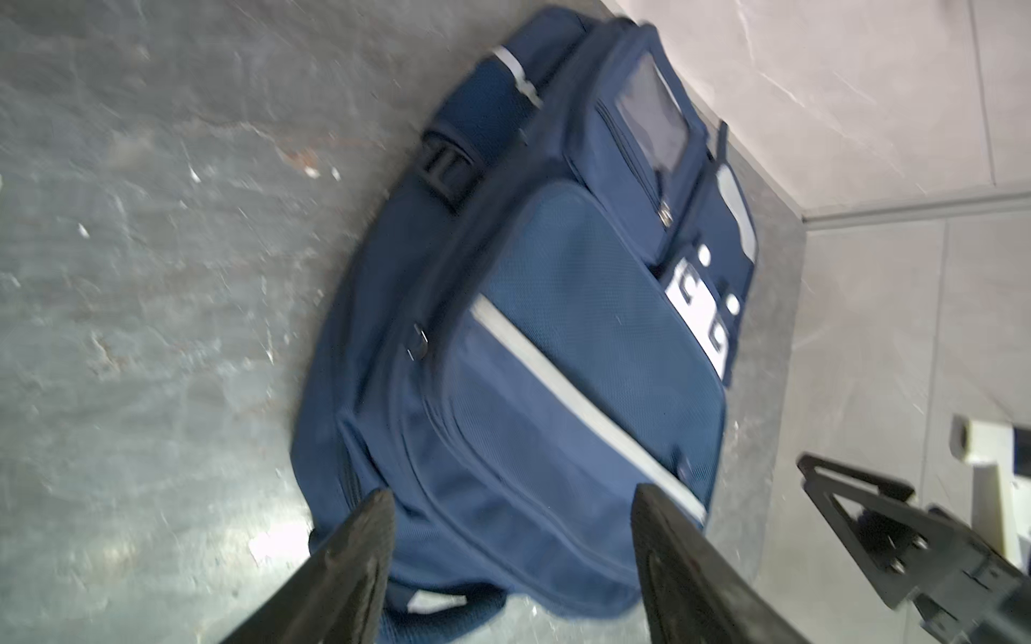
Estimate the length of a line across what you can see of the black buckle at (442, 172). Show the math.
Physical span ~ 3.0 cm
Edge pixels: (429, 186), (463, 152)
Span in pixels = sqrt((463 - 429)**2 + (186 - 152)**2) = 48 px
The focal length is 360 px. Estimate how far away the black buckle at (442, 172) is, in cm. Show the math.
Distance = focal length * physical span / span in pixels = 360 * 3.0 / 48 = 22.5 cm
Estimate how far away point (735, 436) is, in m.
0.571
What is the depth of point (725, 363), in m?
0.329
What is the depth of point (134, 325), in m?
0.189
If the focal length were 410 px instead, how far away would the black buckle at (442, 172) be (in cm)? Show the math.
Distance = focal length * physical span / span in pixels = 410 * 3.0 / 48 = 25.6 cm
